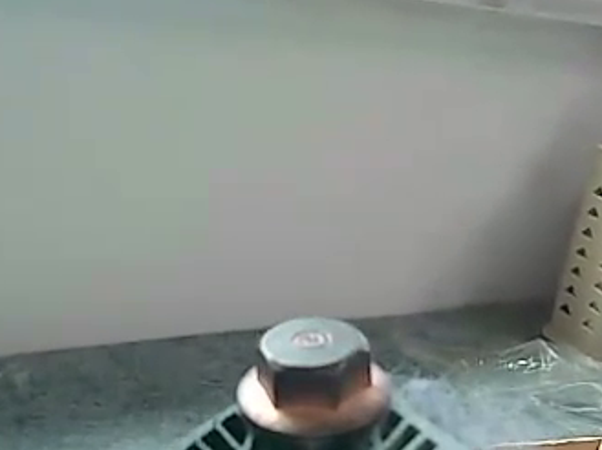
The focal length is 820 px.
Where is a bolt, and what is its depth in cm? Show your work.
Position in the image: (315, 359)
Edge pixels: (258, 364), (370, 364)
Size in the image = 370 - 258 = 112 px
Real size ≈ 1.6 cm
Depth = focal length × real size / size in the image = 820 × 1.6 / 112 = 11.7 cm
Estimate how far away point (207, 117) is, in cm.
49.6
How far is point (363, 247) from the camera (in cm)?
59.9
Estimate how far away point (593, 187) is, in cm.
61.1
